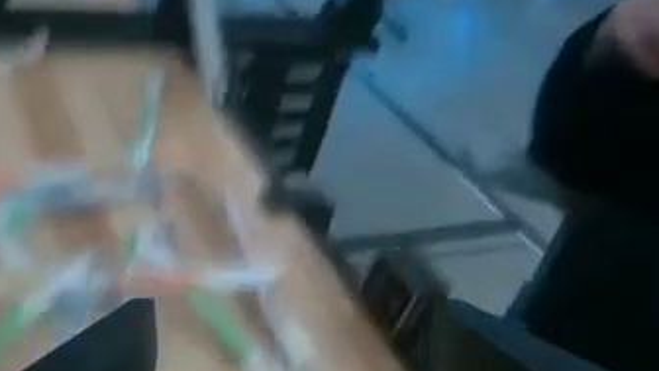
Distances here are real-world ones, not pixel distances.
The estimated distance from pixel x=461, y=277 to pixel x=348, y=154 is 26.3 in.
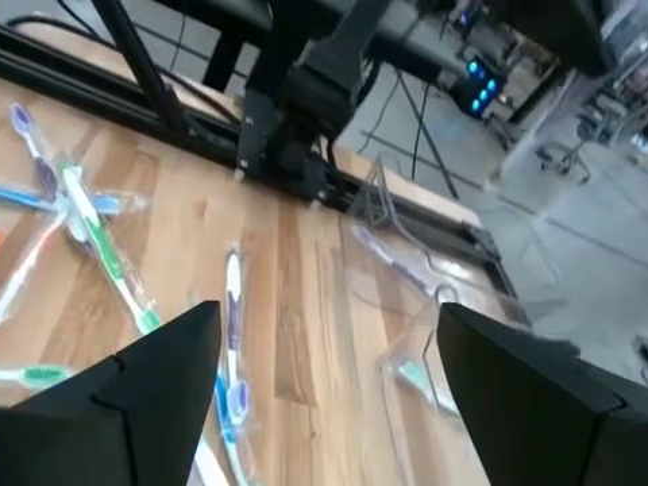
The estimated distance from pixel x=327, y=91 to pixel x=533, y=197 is 164.0 in.
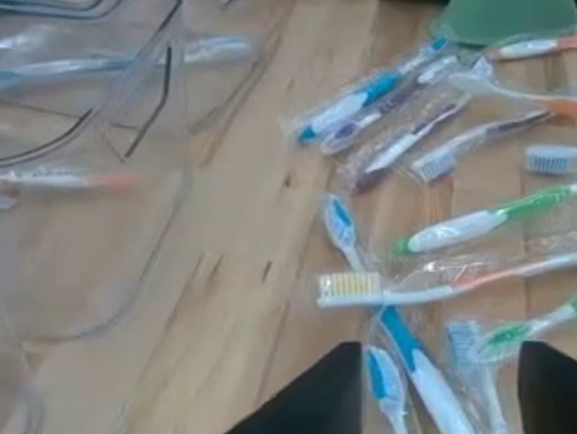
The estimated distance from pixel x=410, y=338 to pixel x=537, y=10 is 14.4 in.
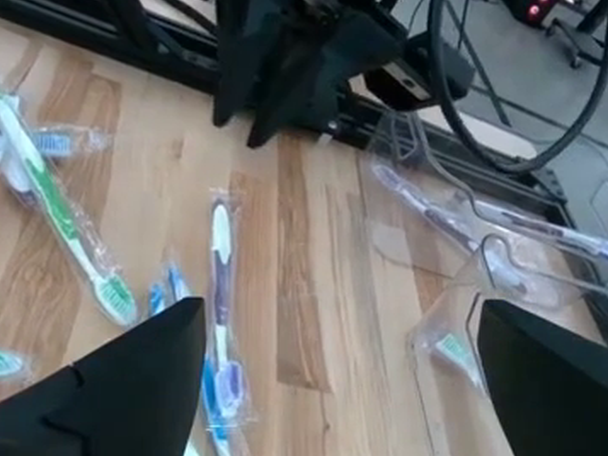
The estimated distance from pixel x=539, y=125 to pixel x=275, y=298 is 138.6 in.
